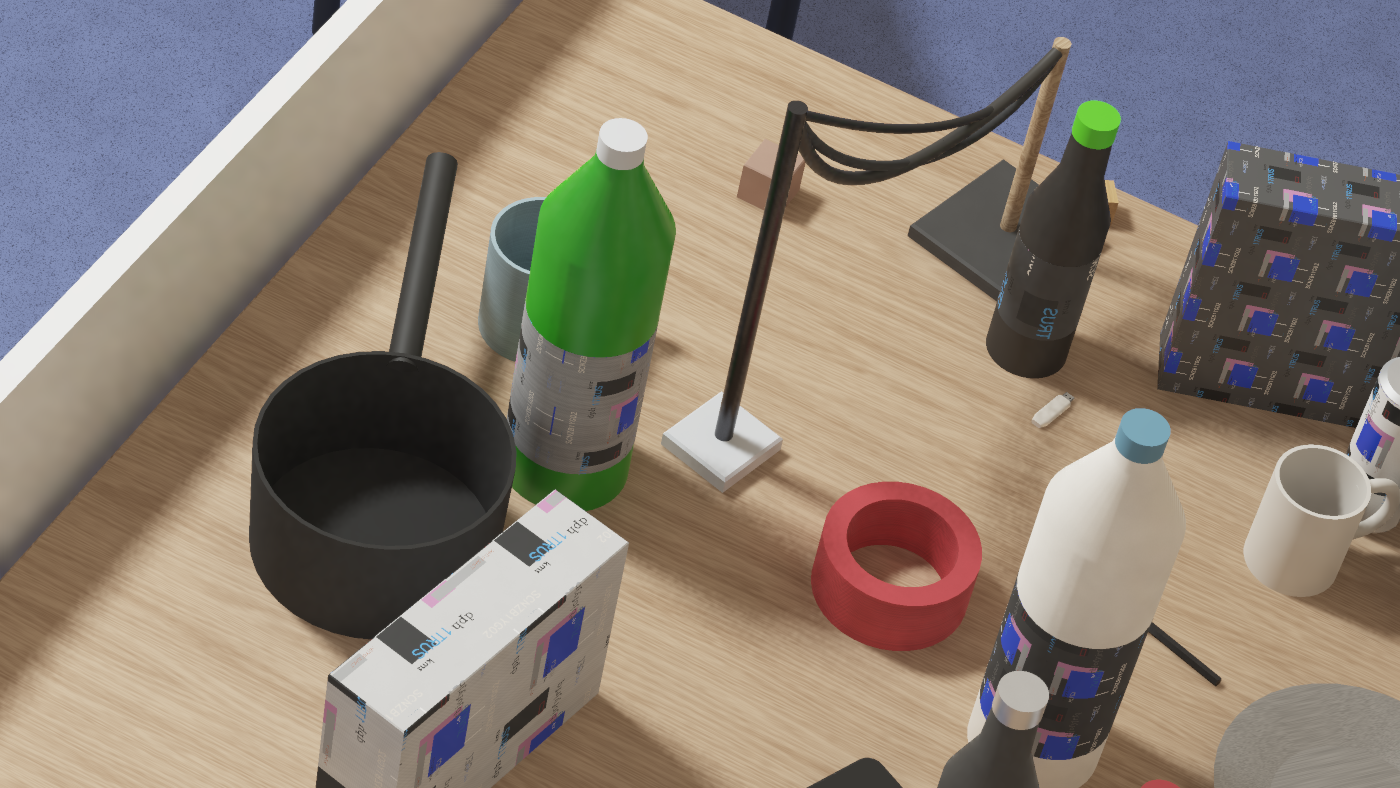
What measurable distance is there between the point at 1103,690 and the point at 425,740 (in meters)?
0.432

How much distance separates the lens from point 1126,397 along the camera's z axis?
8.314 feet

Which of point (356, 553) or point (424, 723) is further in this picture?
point (356, 553)

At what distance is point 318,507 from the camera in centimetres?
235.0

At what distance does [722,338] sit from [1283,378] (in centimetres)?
40.1

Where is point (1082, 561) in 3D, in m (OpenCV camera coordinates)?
(0.229, 0.100, 2.115)

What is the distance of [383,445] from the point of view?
2.390m

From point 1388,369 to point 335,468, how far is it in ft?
2.352

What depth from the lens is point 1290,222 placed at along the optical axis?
2410 millimetres

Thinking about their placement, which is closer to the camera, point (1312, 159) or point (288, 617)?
point (288, 617)

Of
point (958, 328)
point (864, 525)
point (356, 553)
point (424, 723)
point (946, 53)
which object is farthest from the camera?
point (946, 53)

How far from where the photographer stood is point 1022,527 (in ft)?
7.989

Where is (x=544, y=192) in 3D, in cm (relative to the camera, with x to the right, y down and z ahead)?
(-11.4, -14.8, 258.8)

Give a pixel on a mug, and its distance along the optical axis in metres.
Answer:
(1312, 519), 2.371 metres

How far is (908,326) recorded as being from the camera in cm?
255.0

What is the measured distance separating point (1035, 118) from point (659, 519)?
0.412 m

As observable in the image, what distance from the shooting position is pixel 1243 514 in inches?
97.39

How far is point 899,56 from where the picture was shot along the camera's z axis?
396.3 centimetres
